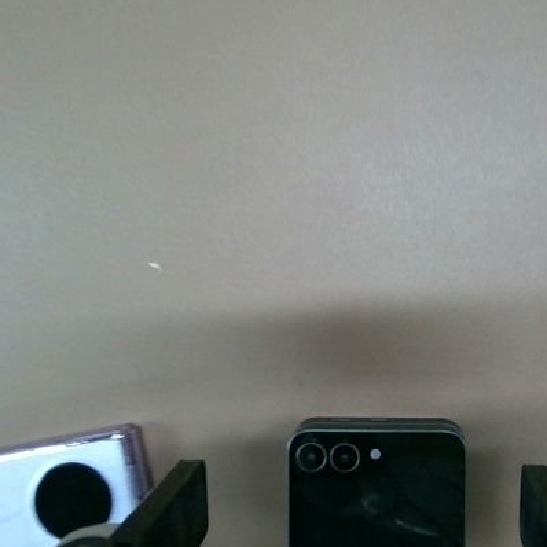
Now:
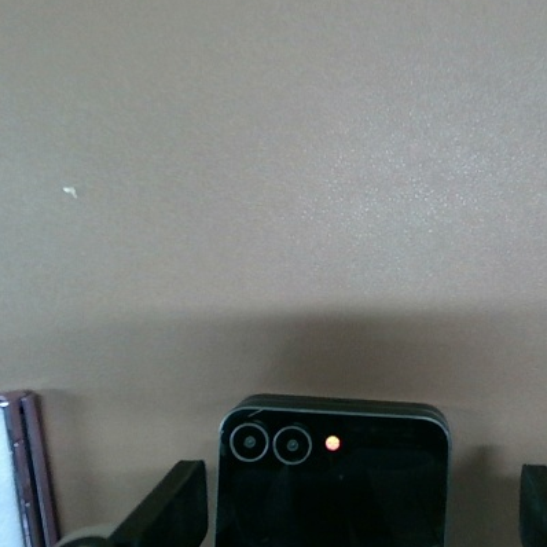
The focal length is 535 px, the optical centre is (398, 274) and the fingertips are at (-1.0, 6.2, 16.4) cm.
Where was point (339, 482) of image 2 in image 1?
[382, 483]
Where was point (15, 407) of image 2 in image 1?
[126, 439]
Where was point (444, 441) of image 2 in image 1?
[461, 448]
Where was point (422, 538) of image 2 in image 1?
[448, 524]
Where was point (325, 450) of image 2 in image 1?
[369, 459]
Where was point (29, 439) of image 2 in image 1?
[137, 462]
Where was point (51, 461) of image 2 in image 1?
[153, 478]
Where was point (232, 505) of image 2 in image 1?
[301, 506]
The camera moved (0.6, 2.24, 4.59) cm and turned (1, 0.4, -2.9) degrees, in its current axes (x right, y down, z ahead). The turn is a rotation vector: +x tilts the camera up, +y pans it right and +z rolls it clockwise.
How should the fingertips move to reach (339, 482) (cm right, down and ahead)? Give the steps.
Match in image 1: (382, 483)
Lens distortion: small
With the camera's turn undone = (382, 483) rotated by (-1, -0.4, 2.9) degrees = (367, 493)
Parallax in x = 367 - 339 = 28 px
Pixels from centre = 367 - 398 = -31 px
Depth = (focal length * move right - pixels from centre * move ahead) / parallax = (535 * 0.6 - (-31) * 4.59) / 28 = (321 - (-142.29)) / 28 = 463.29 / 28 = 16.5 cm
Right of the camera = (x - centre x) * depth / focal length = (339 - 398) * 16.5 / 535 = -1.8 cm
Down from the camera = (y - centre y) * depth / focal length = (482 - 274) * 16.5 / 535 = 6.4 cm
From the fingertips = (right, down, depth) - fingertips = (-1.8, 6.4, 16.5) - (-1.0, 6.2, 16.4) = (-0.8, 0.2, 0.1) cm
Would the fingertips close on that exact spot? yes
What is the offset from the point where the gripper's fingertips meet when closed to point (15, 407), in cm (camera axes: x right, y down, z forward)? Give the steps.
Match in image 1: (126, 439)
Lens distortion: small
With the camera's turn undone = (126, 439) rotated by (-1, -0.4, 2.9) degrees = (111, 436)
Parallax in x = 111 - 15 = 96 px
Pixels from centre = 111 - 398 = -287 px
Depth = (focal length * move right - pixels from centre * move ahead) / parallax = (535 * 0.6 - (-287) * 4.59) / 96 = (321 - (-1317.33)) / 96 = 1638.33 / 96 = 17.1 cm
Right of the camera ≈ -12.4 cm
Down from the camera ≈ 4.3 cm
From the fingertips = (right, down, depth) - fingertips = (-12.4, 4.3, 17.1) - (-1.0, 6.2, 16.4) = (-11.4, -1.9, 0.7) cm
Would the fingertips close on that exact spot? no
